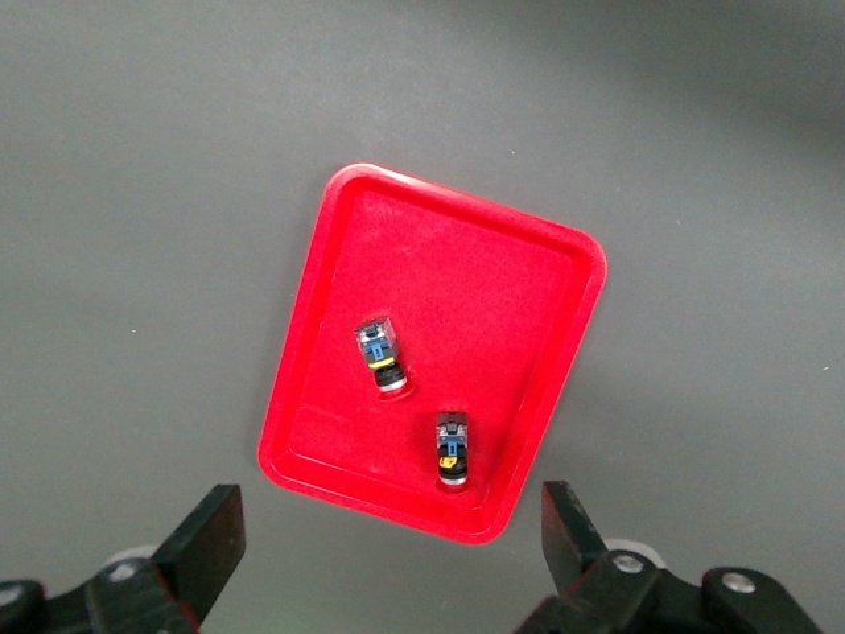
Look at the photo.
### The red tray at (474, 278): lateral and vertical shift needed to align the TCP, in cm?
right 5.6 cm, up 7.6 cm

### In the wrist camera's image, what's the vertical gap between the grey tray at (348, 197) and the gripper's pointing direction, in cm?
not visible

